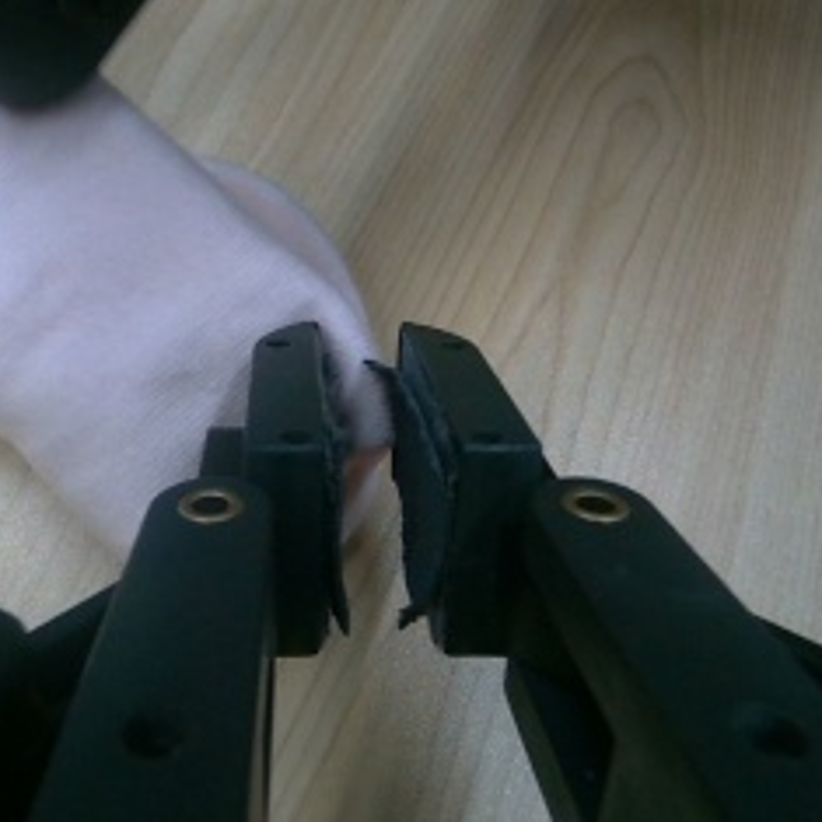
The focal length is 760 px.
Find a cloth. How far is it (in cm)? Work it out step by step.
Pixel: (61, 271)
Opposite edges: (7, 436), (201, 163)
Apparent size = √((201 - 7)² + (436 - 163)²) = 335 px
Physical size ≈ 4.6 cm
Distance = focal length · physical size / apparent size = 760 · 4.6 / 335 = 10.4 cm
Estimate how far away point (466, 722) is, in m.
0.107
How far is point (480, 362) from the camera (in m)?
0.087
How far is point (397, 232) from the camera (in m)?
0.144
